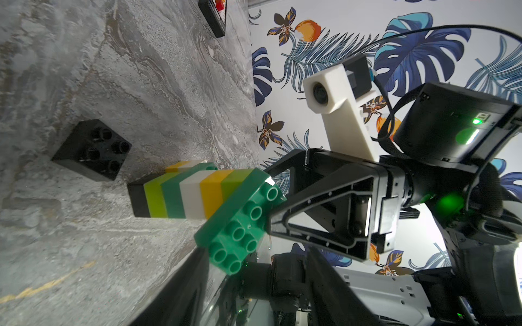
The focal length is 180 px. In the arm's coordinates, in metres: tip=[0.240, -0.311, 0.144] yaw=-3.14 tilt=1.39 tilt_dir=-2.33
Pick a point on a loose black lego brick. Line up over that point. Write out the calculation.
Loose black lego brick: pixel (92, 150)
Going straight down, the gripper lands at: (73, 248)
Error right in the image ≈ -0.018 m, ignoring height (the point only appears right of the landing spot because of the viewpoint)
Error up in the image ≈ 0.061 m
Image right, in the arm's axes = (cos(yaw), sin(yaw)) = (cos(-3.14), sin(-3.14)) = (-1.000, -0.002)
Image up, in the arm's axes = (-sin(yaw), cos(yaw)) = (0.002, -1.000)
Move = error right × image right + error up × image up = -0.018 × (-1.000, -0.002) + 0.061 × (0.002, -1.000) = (0.018, -0.061) m
New position = tip + move = (0.240, -0.311) + (0.018, -0.061) = (0.258, -0.372) m
Distance to move = √(0.018² + (-0.061)²) = 0.064 m
Lined up already (within 0.02 m)? 0.064 ≥ 0.02, so no
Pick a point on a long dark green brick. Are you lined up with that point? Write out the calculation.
Long dark green brick: pixel (240, 223)
Going straight down, the gripper lands at: (73, 248)
Error right in the image ≈ 0.015 m
Error up in the image ≈ 0.016 m
Image right, in the arm's axes = (cos(yaw), sin(yaw)) = (cos(-3.14), sin(-3.14)) = (-1.000, -0.002)
Image up, in the arm's axes = (-sin(yaw), cos(yaw)) = (0.002, -1.000)
Move = error right × image right + error up × image up = 0.015 × (-1.000, -0.002) + 0.016 × (0.002, -1.000) = (-0.015, -0.016) m
New position = tip + move = (0.240, -0.311) + (-0.015, -0.016) = (0.225, -0.327) m
Distance to move = √((-0.015)² + (-0.016)²) = 0.022 m
Lined up (within 0.02 m)? 0.022 ≥ 0.02, so no
